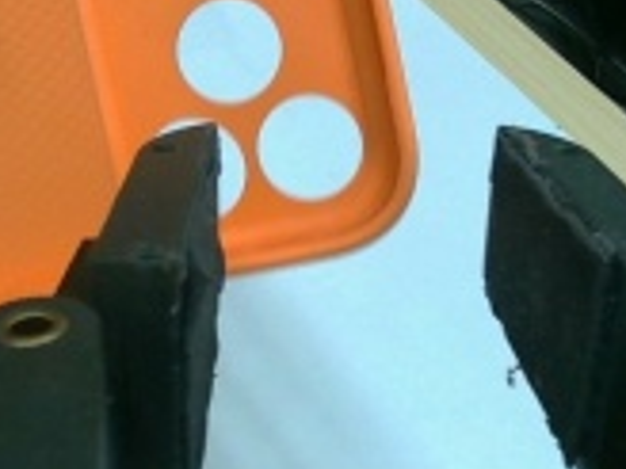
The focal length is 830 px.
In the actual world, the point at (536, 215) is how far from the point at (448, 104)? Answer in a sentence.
That's roughly 305 millimeters.
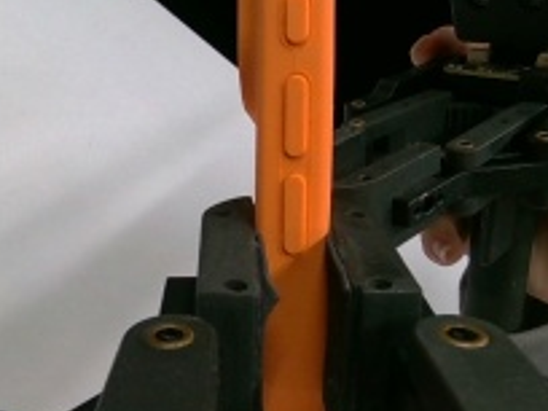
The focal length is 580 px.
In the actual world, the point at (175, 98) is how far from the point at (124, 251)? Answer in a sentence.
That's roughly 172 millimeters.
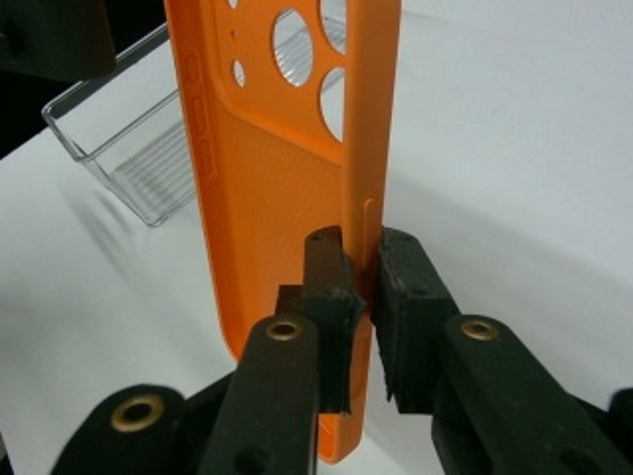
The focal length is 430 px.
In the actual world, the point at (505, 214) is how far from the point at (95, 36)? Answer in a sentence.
That's roughly 209 millimeters.
